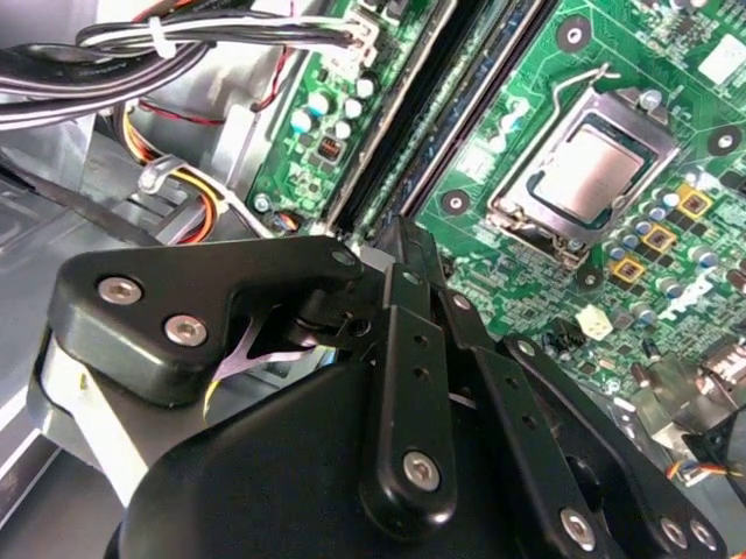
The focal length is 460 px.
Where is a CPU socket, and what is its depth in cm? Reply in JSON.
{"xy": [602, 151], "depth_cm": 17.9}
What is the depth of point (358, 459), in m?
0.071
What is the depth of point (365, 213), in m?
0.200
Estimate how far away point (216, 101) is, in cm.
20.1
